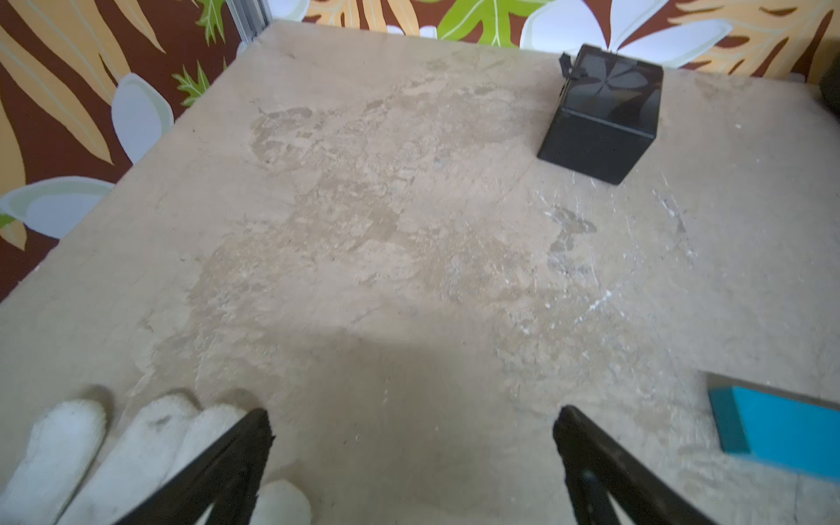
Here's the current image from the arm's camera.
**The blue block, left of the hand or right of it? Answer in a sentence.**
The blue block lies to the gripper's right.

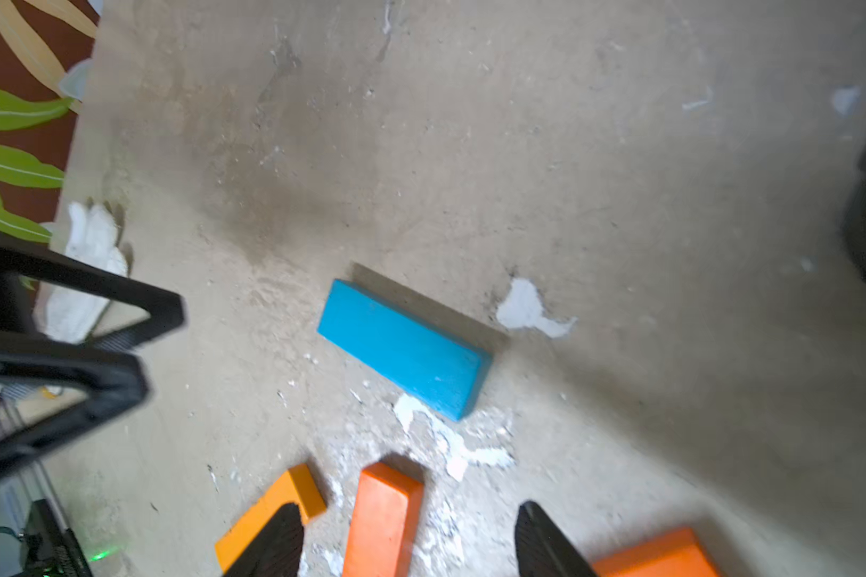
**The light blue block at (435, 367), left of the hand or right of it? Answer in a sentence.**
The light blue block lies to the gripper's right.

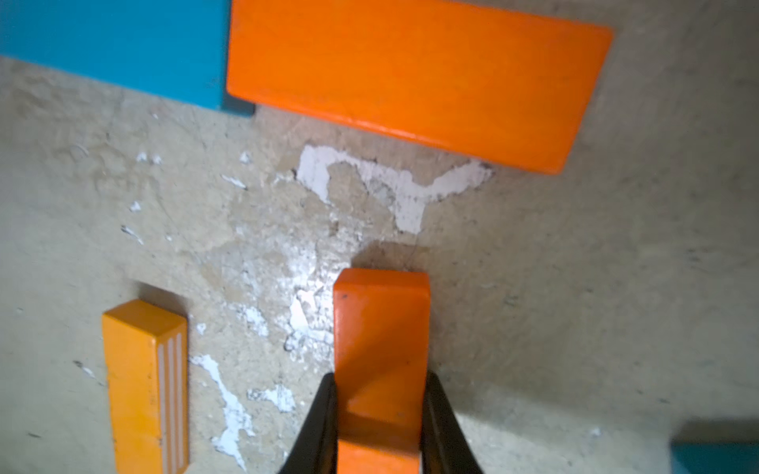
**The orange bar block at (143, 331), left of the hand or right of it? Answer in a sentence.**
The orange bar block at (143, 331) lies to the gripper's left.

